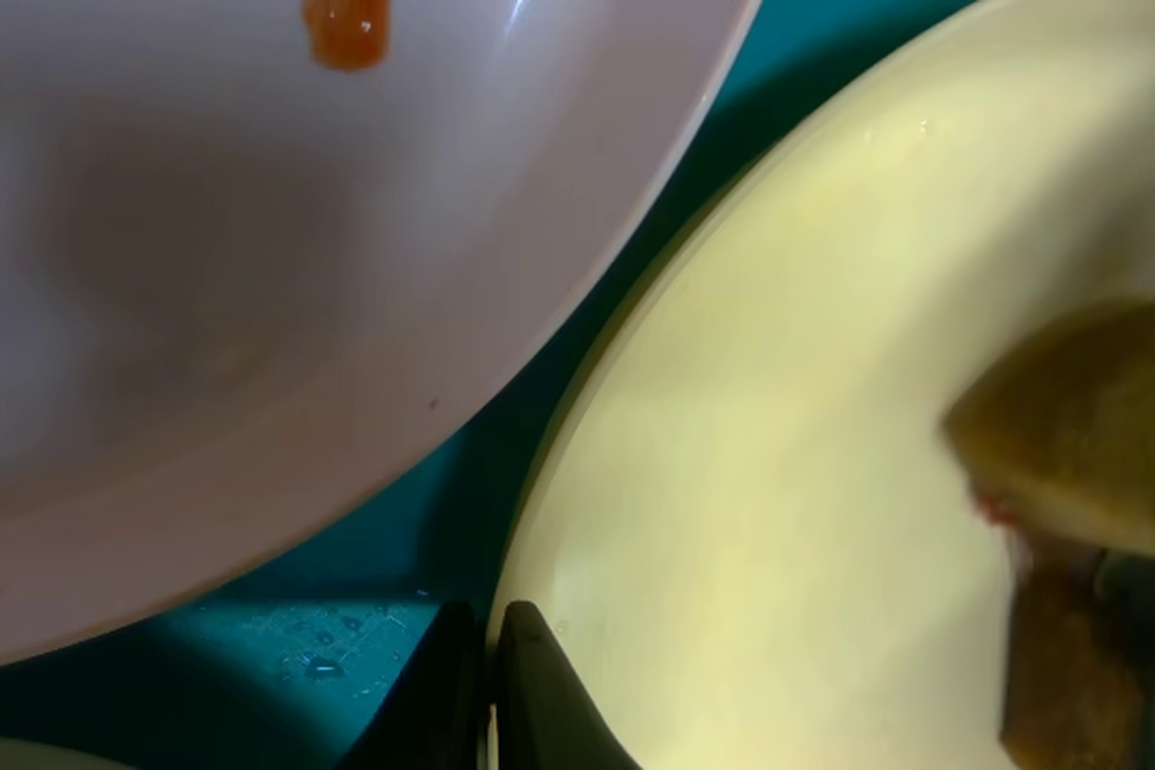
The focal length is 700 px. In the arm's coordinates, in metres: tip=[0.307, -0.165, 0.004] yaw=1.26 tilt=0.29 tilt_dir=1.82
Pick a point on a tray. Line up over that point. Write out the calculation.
Tray: at (294, 640)
Spot straight below the gripper: (466, 593)
Offset right in the image ≈ -0.025 m
Offset up in the image ≈ -0.004 m
Image right, in the arm's axes = (cos(yaw), sin(yaw)) = (cos(1.26), sin(1.26)) = (0.306, 0.952)
Image up, in the arm's axes = (-sin(yaw), cos(yaw)) = (-0.952, 0.306)
Move = offset right × image right + offset up × image up = -0.025 × (0.306, 0.952) + (-0.004) × (-0.952, 0.306) = (-0.004, -0.025) m
New position = tip + move = (0.307, -0.165) + (-0.004, -0.025) = (0.303, -0.190) m
Length of the move = √((-0.004)² + (-0.025)²) = 0.025 m
Lined up before moving (within 0.02 m)? 0.025 ≥ 0.02, so no
